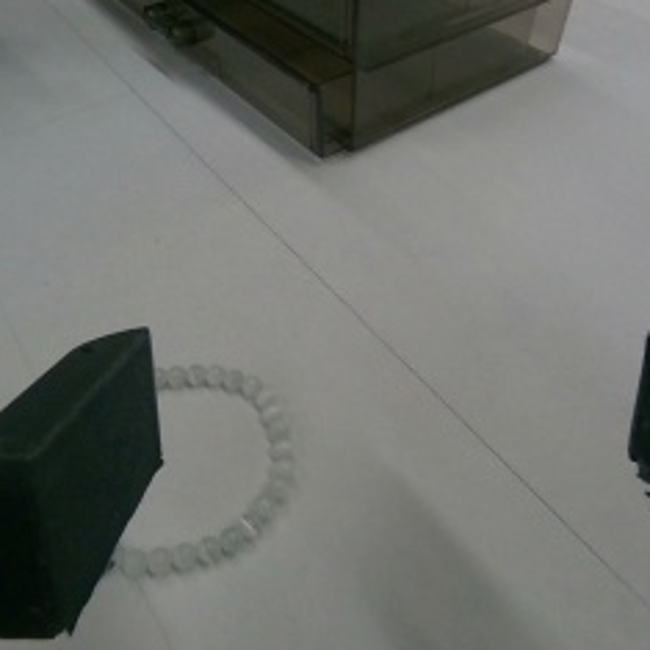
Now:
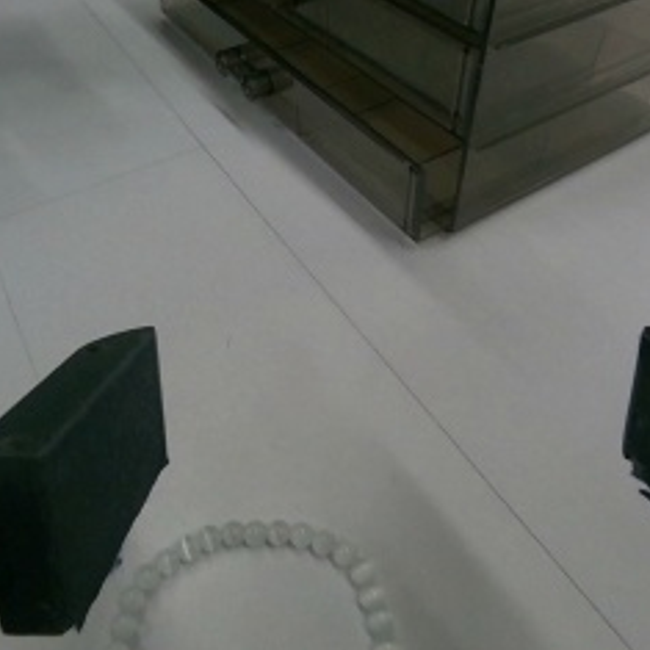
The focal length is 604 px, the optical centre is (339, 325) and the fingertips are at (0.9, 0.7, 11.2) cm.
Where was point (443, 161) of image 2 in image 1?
[339, 84]
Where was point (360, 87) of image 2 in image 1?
[275, 32]
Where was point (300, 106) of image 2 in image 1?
[220, 54]
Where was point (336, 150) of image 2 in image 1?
[253, 89]
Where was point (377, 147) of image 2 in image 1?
[284, 77]
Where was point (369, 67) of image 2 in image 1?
[276, 10]
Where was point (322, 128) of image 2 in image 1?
[240, 71]
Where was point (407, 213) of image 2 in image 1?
[311, 133]
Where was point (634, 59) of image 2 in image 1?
out of view
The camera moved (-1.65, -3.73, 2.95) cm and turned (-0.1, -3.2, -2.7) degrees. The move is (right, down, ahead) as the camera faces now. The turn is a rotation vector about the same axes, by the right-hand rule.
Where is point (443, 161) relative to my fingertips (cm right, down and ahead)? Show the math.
Match in image 1: (339, 84)
Lens distortion: small
Without the rotation = (339, 84) rotated by (0.1, 3.2, 2.7) degrees = (384, 83)
Disparity in y = 83 - 161 = -78 px
Pixels from centre = 83 - 325 = -242 px
Depth = (focal length × move down - pixels from centre × move ahead) / disparity = (604 × (-3.73) - (-242) × 2.95) / (-78) = (-2252.92 - (-713.9)) / (-78) = -1539.02 / (-78) = 19.7 cm
Right of the camera = (x - centre x) × depth / focal length = (443 - 339) × 19.7 / 604 = 3.4 cm
Down from the camera = (y - centre y) × depth / focal length = (161 - 325) × 19.7 / 604 = -5.3 cm
From the fingertips = (right, down, depth) - fingertips = (3.4, -5.3, 19.7) - (0.9, 0.7, 11.2) = (2.5, -6.0, 8.5) cm
Between the fingers? no
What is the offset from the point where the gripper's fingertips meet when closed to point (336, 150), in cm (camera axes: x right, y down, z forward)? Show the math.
Match in image 1: (253, 89)
Lens distortion: small
Without the rotation = (253, 89) rotated by (0.1, 3.2, 2.7) degrees = (298, 86)
Disparity in y = 86 - 150 = -64 px
Pixels from centre = 86 - 325 = -239 px
Depth = (focal length × move down - pixels from centre × move ahead) / disparity = (604 × (-3.73) - (-239) × 2.95) / (-64) = (-2252.92 - (-705.05)) / (-64) = -1547.87 / (-64) = 24.2 cm
Right of the camera = (x - centre x) × depth / focal length = (336 - 339) × 24.2 / 604 = -0.1 cm
Down from the camera = (y - centre y) × depth / focal length = (150 - 325) × 24.2 / 604 = -7.0 cm
From the fingertips = (right, down, depth) - fingertips = (-0.1, -7.0, 24.2) - (0.9, 0.7, 11.2) = (-1.0, -7.7, 13.0) cm
Between the fingers? no
